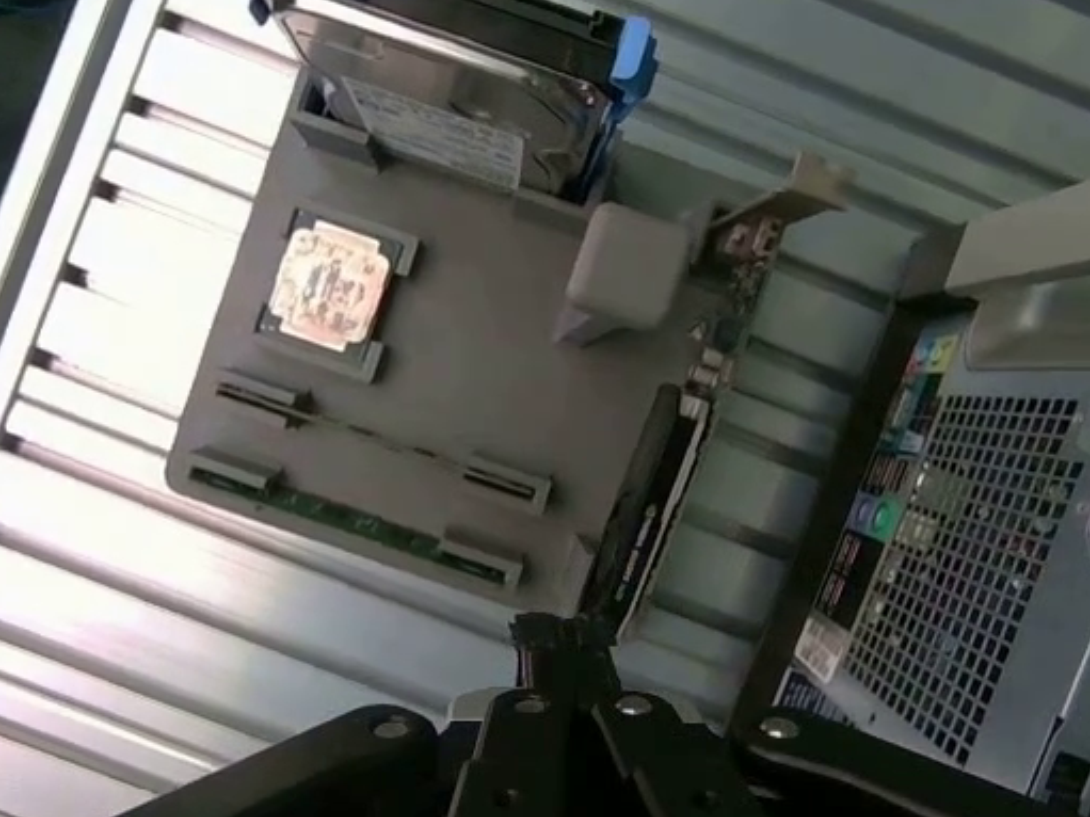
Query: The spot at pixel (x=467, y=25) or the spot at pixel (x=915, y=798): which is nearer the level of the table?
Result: the spot at pixel (x=467, y=25)
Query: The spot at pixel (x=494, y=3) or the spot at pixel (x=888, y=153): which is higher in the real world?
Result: the spot at pixel (x=494, y=3)
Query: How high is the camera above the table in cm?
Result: approximately 37.4 centimetres
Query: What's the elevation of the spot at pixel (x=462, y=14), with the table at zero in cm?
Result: approximately 15.7 centimetres
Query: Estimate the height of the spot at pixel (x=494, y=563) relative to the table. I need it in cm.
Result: approximately 3.3 centimetres
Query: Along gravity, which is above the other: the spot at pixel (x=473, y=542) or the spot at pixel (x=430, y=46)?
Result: the spot at pixel (x=430, y=46)
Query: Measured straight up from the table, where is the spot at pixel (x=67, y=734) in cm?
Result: approximately 0.0 centimetres
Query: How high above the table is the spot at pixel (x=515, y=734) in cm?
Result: approximately 27.6 centimetres
